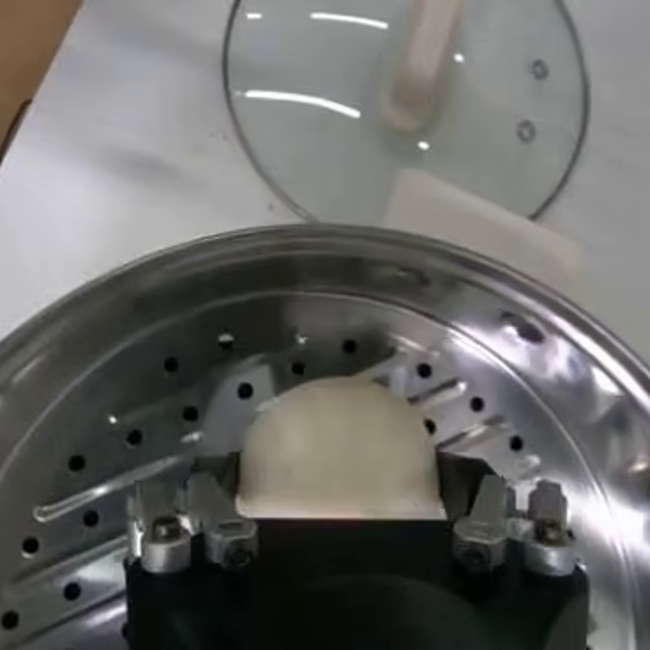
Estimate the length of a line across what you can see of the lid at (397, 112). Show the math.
True size ≈ 27.5 cm
Opposite edges: (234, 112), (585, 112)
Size in pixels = 585 − 234 = 351 px
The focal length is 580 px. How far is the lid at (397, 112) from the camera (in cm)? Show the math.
Distance from the camera = focal length × true size / size in pixels = 580 × 27.5 / 351 = 45.4 cm
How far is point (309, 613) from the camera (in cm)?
12.7
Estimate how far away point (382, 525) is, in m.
0.163
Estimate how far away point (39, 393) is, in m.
0.200
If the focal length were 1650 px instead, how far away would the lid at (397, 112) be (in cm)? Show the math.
Distance from the camera = focal length × true size / size in pixels = 1650 × 27.5 / 351 = 129.3 cm
